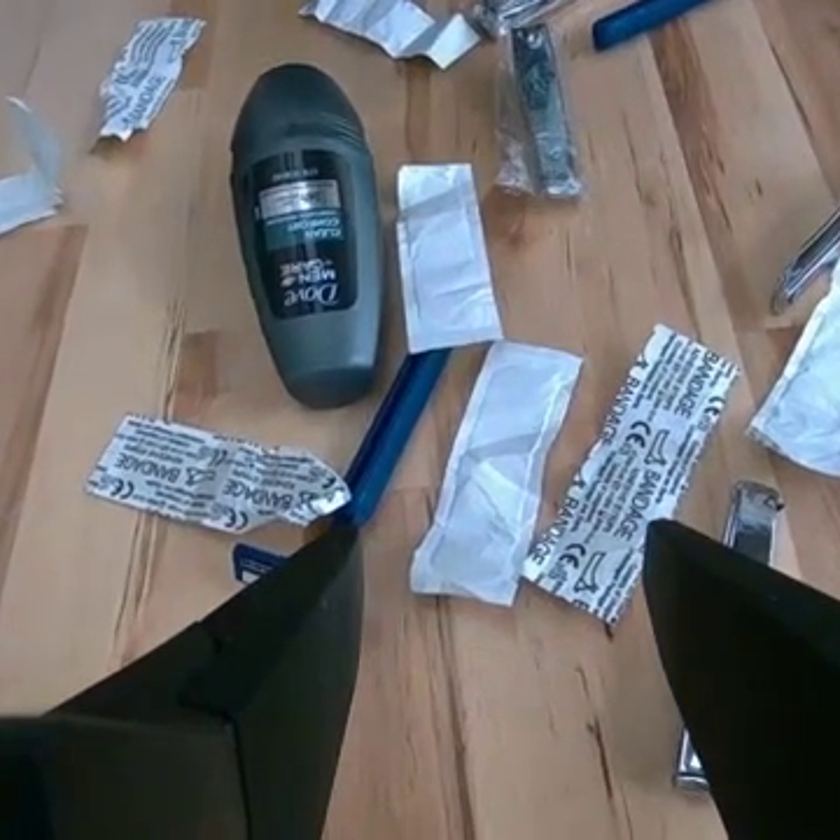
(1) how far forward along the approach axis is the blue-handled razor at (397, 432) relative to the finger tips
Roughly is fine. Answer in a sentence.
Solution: The along-axis distance from the fingertips to the blue-handled razor at (397, 432) works out to 108 mm.
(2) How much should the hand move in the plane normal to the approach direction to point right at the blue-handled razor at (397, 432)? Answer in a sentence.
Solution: Aligning the claw with the blue-handled razor at (397, 432) in the tool frame takes 24 mm left and 25 mm down.
